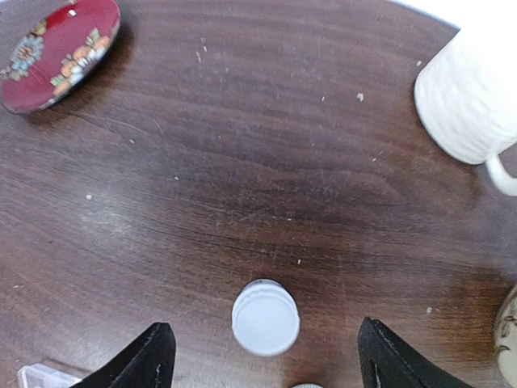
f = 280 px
<question>would moving the gripper left put more distance between it and the cream mug @ 465,89? (Y/N)</question>
<answer>Y</answer>
<question>Horizontally, relative to the cap @ 264,314, is the cream mug @ 465,89 left or right in the picture?</question>
<answer>Right</answer>
<question>Hey, can you tell me whether the red flowered plate @ 69,42 is closer to the camera or farther from it than the cap @ 264,314?</question>
<answer>Farther</answer>
<question>Is the cream mug @ 465,89 a place that the red flowered plate @ 69,42 reaches by moving closer to the camera or farther from the camera?</question>
<answer>Closer</answer>
<question>The cap @ 264,314 is the goal: which vertical direction on screen gets the cream mug @ 465,89 there?</question>
<answer>Down</answer>
<question>From the wrist camera's view, toward which side should the red flowered plate @ 69,42 be moved to get in line with the gripper?</question>
<answer>Right</answer>
